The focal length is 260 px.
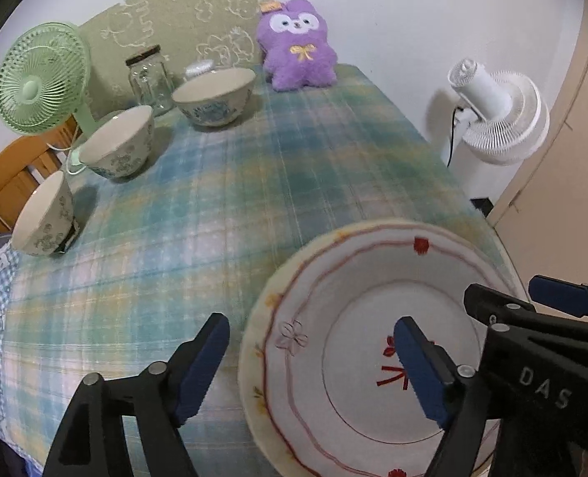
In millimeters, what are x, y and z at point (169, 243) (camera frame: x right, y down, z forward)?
(-125, 4, 234)

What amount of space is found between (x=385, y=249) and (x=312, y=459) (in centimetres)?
13.7

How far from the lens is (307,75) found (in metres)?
0.38

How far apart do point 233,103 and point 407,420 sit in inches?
14.52

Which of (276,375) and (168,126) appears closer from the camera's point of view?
(276,375)

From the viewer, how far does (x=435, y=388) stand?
0.211 ft

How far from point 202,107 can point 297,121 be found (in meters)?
0.13

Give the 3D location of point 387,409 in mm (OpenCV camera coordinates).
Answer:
(56, 105, 123)

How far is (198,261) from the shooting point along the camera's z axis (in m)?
0.22

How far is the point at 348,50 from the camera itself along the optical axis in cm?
46.7

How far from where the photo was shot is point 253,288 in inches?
7.99

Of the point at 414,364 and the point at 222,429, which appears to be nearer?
the point at 414,364

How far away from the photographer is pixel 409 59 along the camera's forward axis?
1.586 feet

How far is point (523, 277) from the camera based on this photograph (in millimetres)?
844

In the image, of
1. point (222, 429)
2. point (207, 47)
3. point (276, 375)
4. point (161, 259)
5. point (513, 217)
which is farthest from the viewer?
point (513, 217)

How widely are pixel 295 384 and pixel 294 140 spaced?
277 millimetres

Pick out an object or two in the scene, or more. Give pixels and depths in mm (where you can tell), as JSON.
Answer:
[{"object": "glass jar", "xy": [150, 78]}, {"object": "cream plate", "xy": [253, 324], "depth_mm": 146}, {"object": "green fan", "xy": [42, 80]}, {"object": "plaid cloth", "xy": [224, 175], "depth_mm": 281}, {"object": "purple plush toy", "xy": [297, 45], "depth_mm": 349}]

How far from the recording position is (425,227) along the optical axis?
165 millimetres
